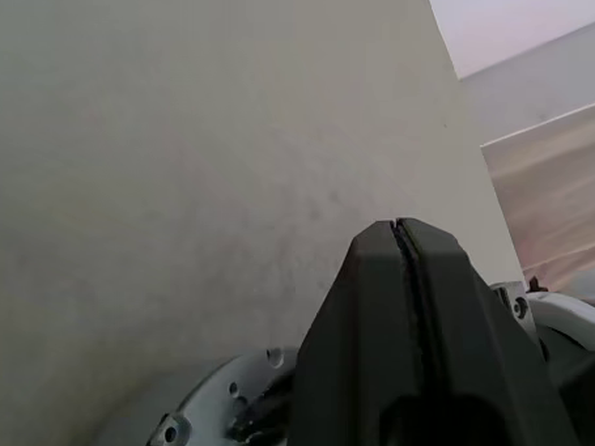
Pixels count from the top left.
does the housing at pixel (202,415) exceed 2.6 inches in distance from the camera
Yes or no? yes
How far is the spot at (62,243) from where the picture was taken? approximately 4.7 inches
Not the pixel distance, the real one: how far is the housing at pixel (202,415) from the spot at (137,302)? approximately 1.3 inches
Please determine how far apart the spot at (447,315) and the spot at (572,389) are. approximately 3.5 inches
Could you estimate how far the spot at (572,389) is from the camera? approximately 5.1 inches
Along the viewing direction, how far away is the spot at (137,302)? approximately 5.3 inches
